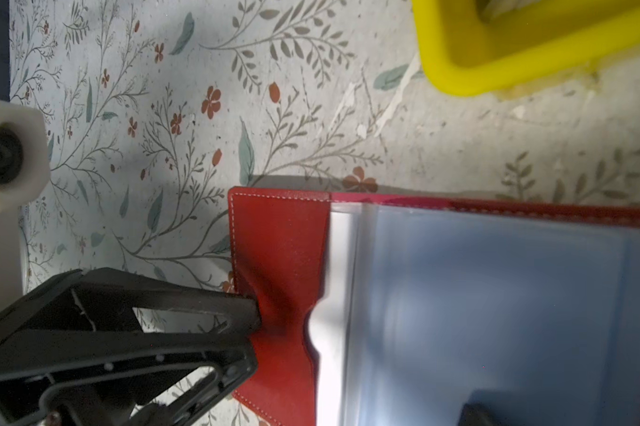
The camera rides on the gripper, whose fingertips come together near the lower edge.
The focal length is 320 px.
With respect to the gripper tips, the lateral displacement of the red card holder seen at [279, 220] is 15 mm left.
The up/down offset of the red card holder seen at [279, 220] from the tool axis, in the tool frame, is 31 mm up.
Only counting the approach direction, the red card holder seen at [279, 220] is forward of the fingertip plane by 68 mm.
